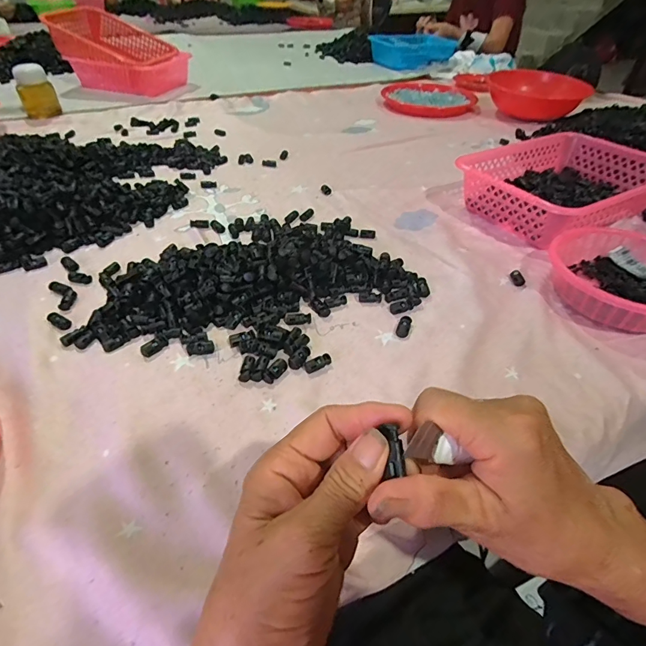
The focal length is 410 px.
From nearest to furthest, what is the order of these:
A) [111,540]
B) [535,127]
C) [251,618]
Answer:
[251,618] < [111,540] < [535,127]

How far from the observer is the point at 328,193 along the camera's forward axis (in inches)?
27.56

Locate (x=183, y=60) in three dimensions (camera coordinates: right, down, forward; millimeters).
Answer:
(-386, -724, 1141)

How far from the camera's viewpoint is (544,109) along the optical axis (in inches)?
37.35

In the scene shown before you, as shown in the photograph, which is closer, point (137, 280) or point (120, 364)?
point (120, 364)

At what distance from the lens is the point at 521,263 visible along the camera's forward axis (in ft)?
1.78

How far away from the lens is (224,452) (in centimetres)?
34.5

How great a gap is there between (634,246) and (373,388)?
1.352 ft

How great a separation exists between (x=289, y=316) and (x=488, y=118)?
844mm

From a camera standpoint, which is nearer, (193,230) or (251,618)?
(251,618)

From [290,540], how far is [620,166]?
31.07 inches

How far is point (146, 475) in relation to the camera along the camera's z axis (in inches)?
12.92

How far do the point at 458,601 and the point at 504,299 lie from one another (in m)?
0.33

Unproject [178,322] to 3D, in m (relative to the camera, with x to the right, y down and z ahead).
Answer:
(-0.157, -0.001, 0.447)

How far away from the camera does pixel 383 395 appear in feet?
1.29

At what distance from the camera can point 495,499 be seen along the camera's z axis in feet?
0.64

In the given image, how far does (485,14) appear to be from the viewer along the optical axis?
4.825 ft

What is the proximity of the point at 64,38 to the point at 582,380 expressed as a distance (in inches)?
51.76

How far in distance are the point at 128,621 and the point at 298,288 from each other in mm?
335

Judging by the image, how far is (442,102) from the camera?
103.8cm

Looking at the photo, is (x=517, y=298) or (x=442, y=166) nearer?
(x=517, y=298)

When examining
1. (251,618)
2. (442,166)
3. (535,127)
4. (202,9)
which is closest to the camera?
(251,618)

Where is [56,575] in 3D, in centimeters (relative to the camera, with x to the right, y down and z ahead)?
(-17.6, 16.7, 27.3)
